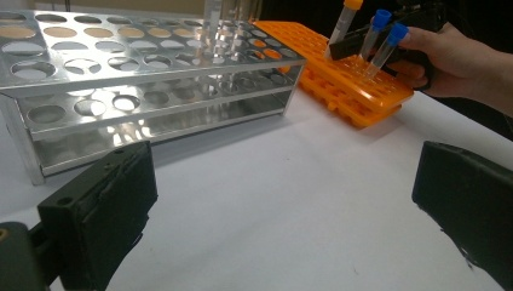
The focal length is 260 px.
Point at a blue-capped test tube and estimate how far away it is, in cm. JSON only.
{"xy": [399, 29], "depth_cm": 27.6}
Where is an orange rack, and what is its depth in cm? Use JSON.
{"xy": [364, 100], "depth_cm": 31.5}
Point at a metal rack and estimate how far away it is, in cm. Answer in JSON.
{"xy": [116, 80], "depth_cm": 16.0}
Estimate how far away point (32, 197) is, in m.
0.16
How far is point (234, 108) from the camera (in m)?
0.26
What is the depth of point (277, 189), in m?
0.23
